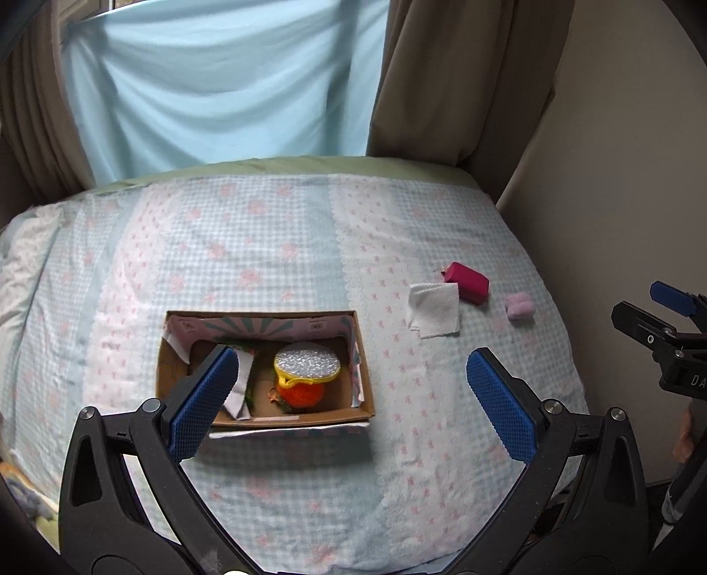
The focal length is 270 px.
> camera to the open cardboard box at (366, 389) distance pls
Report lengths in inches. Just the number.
14.1
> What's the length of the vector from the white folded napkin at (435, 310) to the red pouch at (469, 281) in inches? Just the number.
4.3
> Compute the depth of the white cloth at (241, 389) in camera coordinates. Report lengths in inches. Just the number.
14.5
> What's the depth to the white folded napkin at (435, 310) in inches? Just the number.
20.6
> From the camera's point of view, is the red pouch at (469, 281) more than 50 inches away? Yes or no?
no
